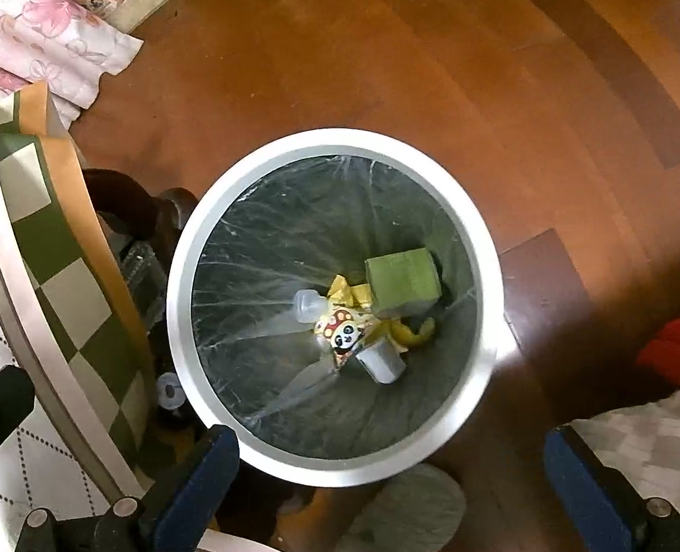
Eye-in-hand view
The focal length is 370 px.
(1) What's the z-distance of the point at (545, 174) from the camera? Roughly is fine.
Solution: Approximately 43 cm.
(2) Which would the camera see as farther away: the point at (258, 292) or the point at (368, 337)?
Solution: The point at (368, 337).
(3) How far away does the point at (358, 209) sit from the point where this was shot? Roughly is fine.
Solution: Approximately 32 cm.
